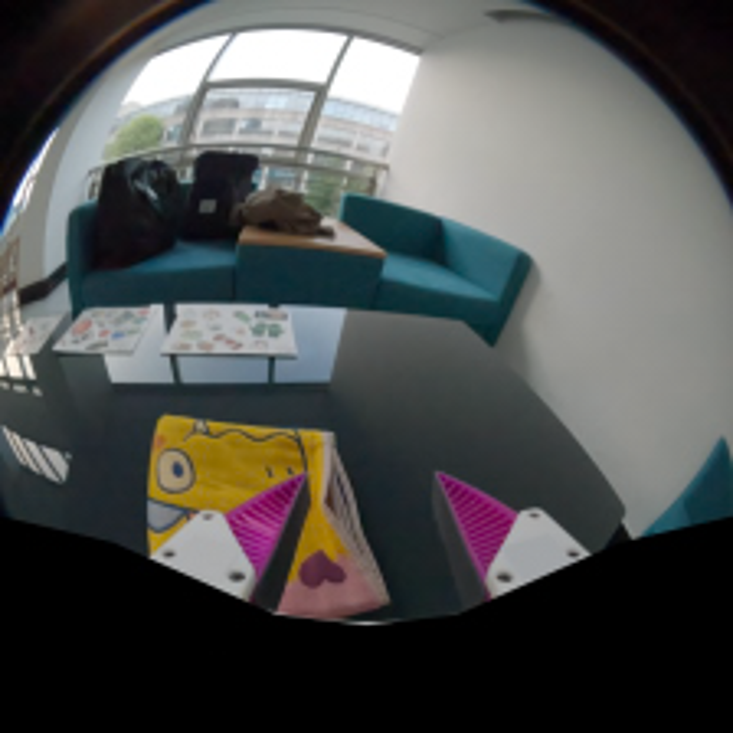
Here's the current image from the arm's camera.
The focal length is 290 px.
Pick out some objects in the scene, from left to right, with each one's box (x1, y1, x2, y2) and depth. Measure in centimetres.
yellow cloth book: [147, 416, 389, 618]; 19.5 cm
white sticker sheet: [160, 304, 298, 357]; 39.8 cm
black backpack: [180, 151, 259, 239]; 89.3 cm
brown cloth bag: [232, 187, 334, 236]; 77.9 cm
teal sofa: [340, 193, 530, 344]; 139.1 cm

